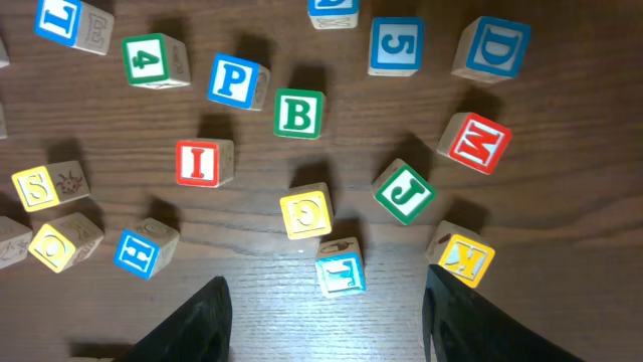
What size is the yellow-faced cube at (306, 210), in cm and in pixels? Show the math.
Actual size ≈ 3.4 cm
Endpoints: (302, 187), (312, 236)
Size in the image = sqrt((312 - 302)^2 + (236 - 187)^2) = 50 px
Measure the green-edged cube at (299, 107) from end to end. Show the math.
Actual size ≈ 3.0 cm
Endpoints: (296, 138), (301, 90)
Size in the image = sqrt((301 - 296)^2 + (138 - 90)^2) = 48 px
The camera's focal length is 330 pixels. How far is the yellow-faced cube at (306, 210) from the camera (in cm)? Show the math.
Distance from the camera = focal length * actual size / size in the image = 330 * 3.4 / 50 = 22.4 cm
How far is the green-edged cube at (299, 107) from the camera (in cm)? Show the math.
Distance from the camera = focal length * actual size / size in the image = 330 * 3.0 / 48 = 20.6 cm
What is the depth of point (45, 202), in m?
0.24
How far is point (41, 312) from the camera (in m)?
0.29
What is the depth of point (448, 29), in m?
0.22
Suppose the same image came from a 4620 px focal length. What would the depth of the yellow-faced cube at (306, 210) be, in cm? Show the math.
Distance from the camera = focal length * actual size / size in the image = 4620 * 3.4 / 50 = 314.2 cm
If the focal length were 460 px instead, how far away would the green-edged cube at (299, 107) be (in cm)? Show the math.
Distance from the camera = focal length * actual size / size in the image = 460 * 3.0 / 48 = 28.8 cm
